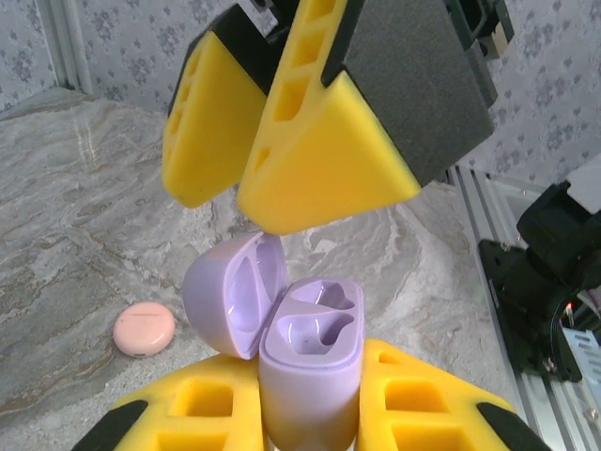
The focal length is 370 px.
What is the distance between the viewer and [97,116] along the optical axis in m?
0.588

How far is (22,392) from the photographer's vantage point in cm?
27.5

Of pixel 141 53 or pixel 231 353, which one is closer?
pixel 231 353

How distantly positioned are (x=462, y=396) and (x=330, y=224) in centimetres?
43.0

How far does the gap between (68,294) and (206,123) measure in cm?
29.5

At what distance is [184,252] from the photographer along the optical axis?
0.409 meters

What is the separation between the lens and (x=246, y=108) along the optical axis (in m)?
0.148

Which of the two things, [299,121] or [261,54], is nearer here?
[299,121]

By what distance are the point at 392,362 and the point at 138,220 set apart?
0.416m

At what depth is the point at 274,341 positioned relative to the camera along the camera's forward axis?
0.234 feet

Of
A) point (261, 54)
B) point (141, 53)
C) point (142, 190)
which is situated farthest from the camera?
point (141, 53)

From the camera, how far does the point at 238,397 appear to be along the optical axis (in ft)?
0.209

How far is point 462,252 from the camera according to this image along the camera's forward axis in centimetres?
50.0

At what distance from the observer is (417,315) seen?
15.82 inches

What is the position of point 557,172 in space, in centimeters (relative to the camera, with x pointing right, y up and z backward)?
(45.9, 9.8, -66.4)

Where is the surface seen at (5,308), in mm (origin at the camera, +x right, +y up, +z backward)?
(-264, -73, -321)

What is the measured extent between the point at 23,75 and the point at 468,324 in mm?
765

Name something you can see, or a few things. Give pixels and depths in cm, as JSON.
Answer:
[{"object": "pink disc", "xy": [144, 329], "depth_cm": 30.8}, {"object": "charging case", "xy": [310, 362], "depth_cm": 6.5}]
